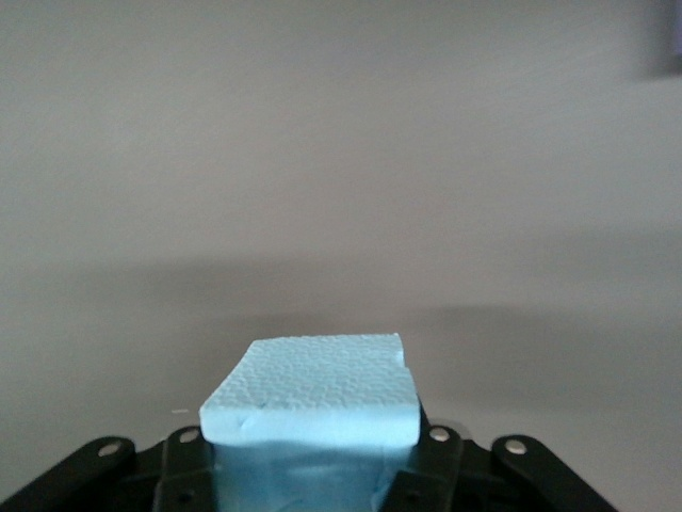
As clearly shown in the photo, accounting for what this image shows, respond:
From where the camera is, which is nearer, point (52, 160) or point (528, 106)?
point (528, 106)

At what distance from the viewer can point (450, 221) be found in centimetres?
26.1

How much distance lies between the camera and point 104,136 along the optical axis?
0.271m

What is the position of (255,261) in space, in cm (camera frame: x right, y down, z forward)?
(-6.0, 0.3, 27.9)

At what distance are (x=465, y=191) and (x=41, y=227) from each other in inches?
11.50

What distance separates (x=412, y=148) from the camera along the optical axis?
0.255 meters

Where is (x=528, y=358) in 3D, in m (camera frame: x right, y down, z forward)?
(0.124, 0.068, 0.276)

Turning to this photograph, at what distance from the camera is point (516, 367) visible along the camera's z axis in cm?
27.8

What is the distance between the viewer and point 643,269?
25.6cm

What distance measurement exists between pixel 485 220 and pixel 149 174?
22.1 cm

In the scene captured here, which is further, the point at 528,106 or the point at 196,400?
the point at 196,400

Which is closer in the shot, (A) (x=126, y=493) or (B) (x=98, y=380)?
(A) (x=126, y=493)

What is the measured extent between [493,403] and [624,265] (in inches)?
4.88

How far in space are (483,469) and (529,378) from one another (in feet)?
0.640

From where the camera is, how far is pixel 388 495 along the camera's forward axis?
0.085 m

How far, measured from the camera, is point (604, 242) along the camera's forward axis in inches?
10.05

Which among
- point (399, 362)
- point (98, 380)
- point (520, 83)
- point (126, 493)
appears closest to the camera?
point (126, 493)

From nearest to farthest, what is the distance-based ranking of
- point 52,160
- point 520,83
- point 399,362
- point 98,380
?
1. point 399,362
2. point 520,83
3. point 52,160
4. point 98,380

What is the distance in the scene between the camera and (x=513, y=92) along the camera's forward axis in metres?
0.242

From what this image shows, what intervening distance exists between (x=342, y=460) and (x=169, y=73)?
25.2 cm

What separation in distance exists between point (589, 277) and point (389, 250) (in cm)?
12.8

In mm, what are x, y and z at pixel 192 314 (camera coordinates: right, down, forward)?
(-107, 40, 291)

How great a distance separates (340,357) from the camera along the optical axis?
13.7 cm
